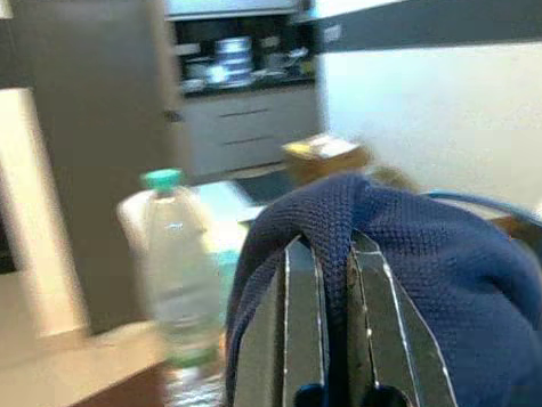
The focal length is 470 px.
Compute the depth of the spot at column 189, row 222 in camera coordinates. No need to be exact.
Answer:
460 millimeters, roughly.
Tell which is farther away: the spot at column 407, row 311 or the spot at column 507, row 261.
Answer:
The spot at column 507, row 261 is the farther one.
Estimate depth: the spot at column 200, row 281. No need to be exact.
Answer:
476 millimeters from the camera.
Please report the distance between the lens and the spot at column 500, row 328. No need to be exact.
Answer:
Approximately 105 millimeters.
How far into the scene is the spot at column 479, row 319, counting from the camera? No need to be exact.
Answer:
Close to 103 millimeters.
